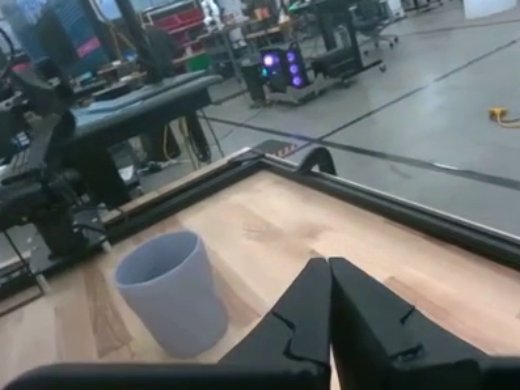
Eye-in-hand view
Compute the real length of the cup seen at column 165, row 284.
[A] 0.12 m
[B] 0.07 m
[A]
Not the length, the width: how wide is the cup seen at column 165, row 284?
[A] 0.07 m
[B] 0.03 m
[A]
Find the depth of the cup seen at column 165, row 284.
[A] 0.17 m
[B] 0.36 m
[B]
